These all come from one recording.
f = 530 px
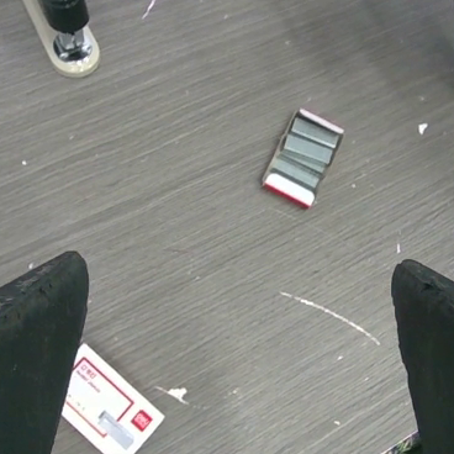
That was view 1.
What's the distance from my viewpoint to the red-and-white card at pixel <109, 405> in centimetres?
32.2
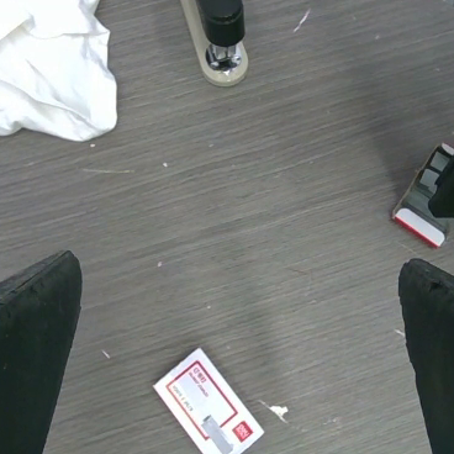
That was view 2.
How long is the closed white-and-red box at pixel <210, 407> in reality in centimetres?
6.8
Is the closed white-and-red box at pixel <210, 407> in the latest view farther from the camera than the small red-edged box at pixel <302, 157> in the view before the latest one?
no
